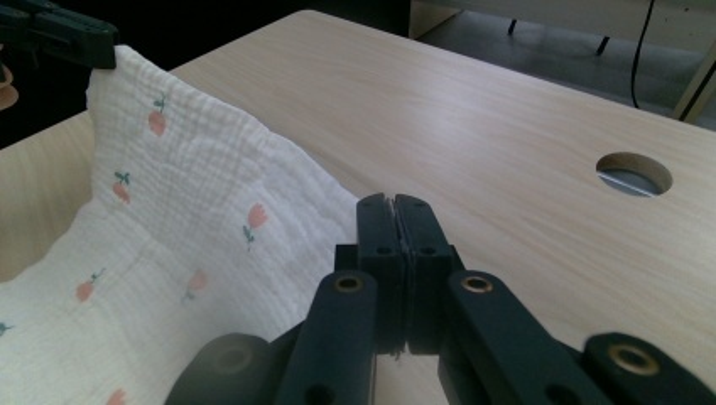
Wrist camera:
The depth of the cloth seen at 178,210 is 0.26 m.
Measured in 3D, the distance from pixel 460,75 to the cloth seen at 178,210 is 0.32 m.
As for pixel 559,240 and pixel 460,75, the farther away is pixel 460,75.
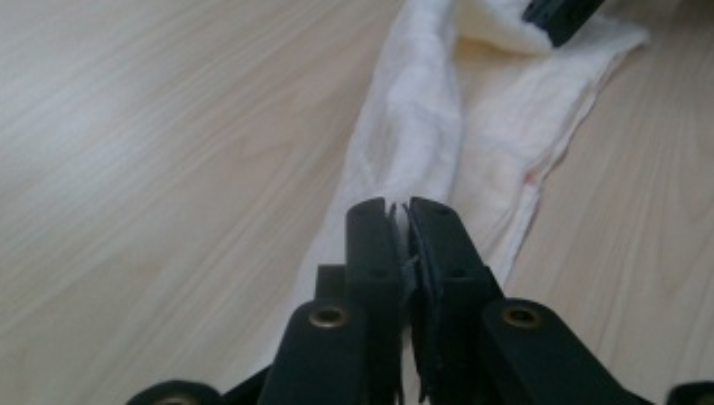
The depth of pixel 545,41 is 0.26 m.
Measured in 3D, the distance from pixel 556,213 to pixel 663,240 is 0.04 m.
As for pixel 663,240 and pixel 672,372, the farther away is pixel 663,240.
